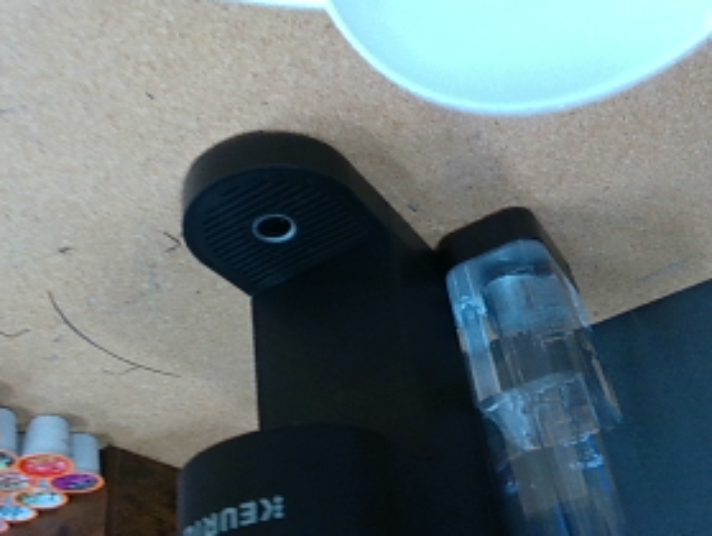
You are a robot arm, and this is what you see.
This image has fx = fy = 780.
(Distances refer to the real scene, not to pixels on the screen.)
From point (x=131, y=90) to point (x=320, y=343) it is 19.2 cm.
Of point (x=146, y=384) and point (x=320, y=343), the camera is closer to point (x=320, y=343).
The z-distance from the camera to point (x=463, y=361) is 53.9 cm.
Point (x=519, y=302) is at a depth of 54.6 cm.
The Euclidean distance from point (x=463, y=361) to point (x=468, y=516) measures 12.9 cm.
